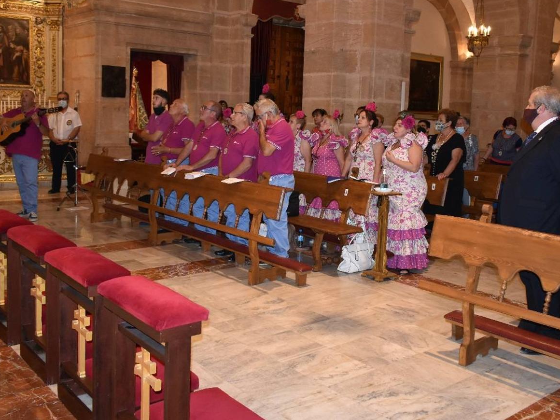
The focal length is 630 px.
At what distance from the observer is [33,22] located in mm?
12025

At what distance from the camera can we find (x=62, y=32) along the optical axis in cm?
1232

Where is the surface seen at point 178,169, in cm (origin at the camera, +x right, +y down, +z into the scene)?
(-115, -46, 713)

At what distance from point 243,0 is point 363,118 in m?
7.22

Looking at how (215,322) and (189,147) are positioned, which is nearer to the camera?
(215,322)

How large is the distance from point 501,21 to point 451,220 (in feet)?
31.4

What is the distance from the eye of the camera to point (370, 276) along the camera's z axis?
6.25m

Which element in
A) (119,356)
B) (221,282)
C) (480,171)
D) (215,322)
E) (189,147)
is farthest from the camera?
(480,171)

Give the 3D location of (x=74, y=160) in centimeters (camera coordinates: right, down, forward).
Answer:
(-364, -87, 1111)

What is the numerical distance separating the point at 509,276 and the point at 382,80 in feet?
17.4

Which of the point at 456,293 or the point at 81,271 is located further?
the point at 456,293

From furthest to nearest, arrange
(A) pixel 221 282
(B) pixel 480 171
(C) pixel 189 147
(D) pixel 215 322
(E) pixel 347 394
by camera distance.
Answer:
(B) pixel 480 171 → (C) pixel 189 147 → (A) pixel 221 282 → (D) pixel 215 322 → (E) pixel 347 394

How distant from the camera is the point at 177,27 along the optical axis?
484 inches

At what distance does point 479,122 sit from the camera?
1271cm

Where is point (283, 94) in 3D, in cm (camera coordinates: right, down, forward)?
(8, -285, 1560)

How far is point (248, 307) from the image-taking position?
5.13 meters

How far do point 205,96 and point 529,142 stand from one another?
933cm

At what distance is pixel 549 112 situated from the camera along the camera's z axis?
4292mm

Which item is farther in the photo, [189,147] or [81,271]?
[189,147]

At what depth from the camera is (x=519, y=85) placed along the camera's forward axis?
12.2 meters

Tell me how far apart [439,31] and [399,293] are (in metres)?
13.5

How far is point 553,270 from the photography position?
3646 mm

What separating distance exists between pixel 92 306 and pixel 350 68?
6.60 metres
